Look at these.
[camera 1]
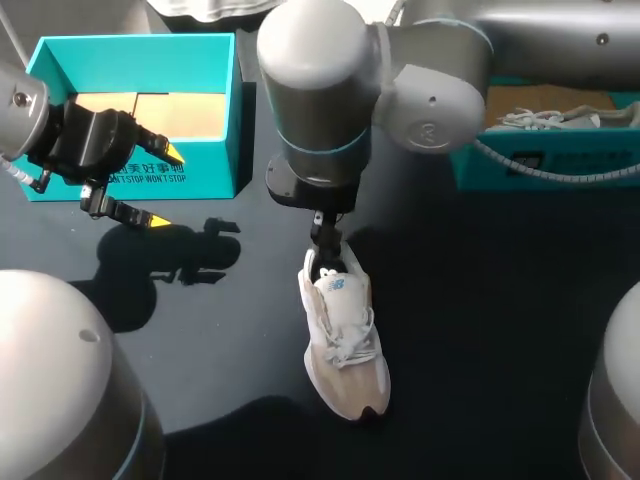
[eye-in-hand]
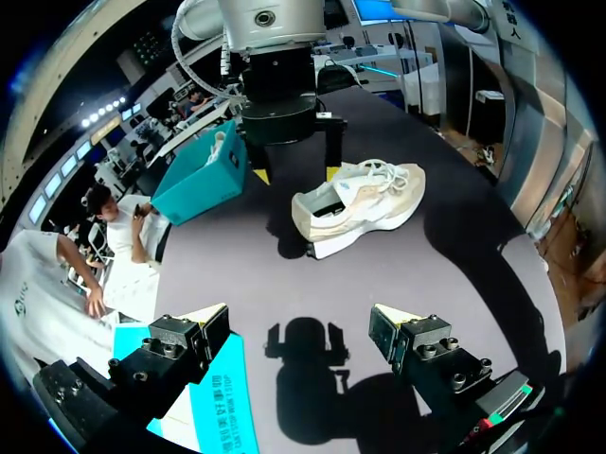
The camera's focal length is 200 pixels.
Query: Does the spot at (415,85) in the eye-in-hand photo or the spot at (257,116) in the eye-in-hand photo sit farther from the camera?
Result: The spot at (415,85) in the eye-in-hand photo.
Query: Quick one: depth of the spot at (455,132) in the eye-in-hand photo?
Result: About 148.5 cm.
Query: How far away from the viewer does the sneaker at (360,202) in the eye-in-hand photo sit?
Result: About 30.0 cm.
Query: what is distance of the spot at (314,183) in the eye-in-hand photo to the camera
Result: About 50.2 cm.
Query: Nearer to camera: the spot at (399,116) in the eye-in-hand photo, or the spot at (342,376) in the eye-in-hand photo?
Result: The spot at (342,376) in the eye-in-hand photo.
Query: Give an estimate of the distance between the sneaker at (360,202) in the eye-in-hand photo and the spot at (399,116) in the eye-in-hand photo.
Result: About 53.3 cm.
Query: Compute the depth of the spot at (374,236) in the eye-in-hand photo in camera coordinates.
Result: About 36.2 cm.
